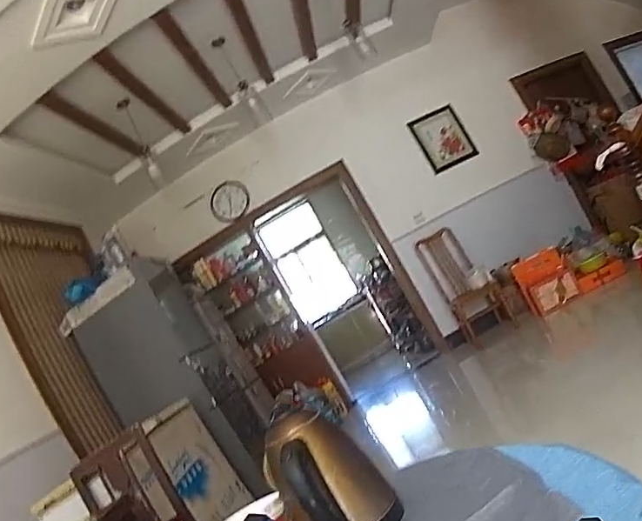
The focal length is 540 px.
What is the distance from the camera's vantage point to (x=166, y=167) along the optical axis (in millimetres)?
4669

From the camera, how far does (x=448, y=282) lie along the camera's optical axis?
4712 mm

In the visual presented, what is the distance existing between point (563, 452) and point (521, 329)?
142.49 inches

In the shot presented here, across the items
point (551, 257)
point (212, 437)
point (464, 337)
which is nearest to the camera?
point (212, 437)

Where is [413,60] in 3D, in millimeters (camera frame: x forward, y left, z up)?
(4981, -819, 2002)

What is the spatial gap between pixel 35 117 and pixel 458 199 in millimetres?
3643

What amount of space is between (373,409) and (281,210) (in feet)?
6.742

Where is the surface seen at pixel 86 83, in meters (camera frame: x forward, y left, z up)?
(2.936, 1.442, 1.130)

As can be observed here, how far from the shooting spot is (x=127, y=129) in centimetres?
375.6

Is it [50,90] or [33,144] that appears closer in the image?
[50,90]

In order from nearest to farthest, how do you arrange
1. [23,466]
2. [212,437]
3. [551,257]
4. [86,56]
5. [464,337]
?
[23,466] → [86,56] → [212,437] → [551,257] → [464,337]

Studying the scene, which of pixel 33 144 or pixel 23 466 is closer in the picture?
pixel 23 466

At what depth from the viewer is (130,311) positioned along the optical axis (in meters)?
3.172

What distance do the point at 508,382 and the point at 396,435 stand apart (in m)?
0.804

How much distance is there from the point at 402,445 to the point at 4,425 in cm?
222.3

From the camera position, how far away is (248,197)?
5.009 m

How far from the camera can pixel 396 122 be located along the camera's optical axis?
16.321 ft

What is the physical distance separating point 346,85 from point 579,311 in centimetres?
300.2

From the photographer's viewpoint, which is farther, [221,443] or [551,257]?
[551,257]

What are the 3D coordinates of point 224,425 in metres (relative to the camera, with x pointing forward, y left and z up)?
(3.057, 0.592, -0.956)

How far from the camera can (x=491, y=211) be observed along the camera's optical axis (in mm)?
4859

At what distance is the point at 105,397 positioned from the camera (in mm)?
3168

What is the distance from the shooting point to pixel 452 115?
194.97 inches
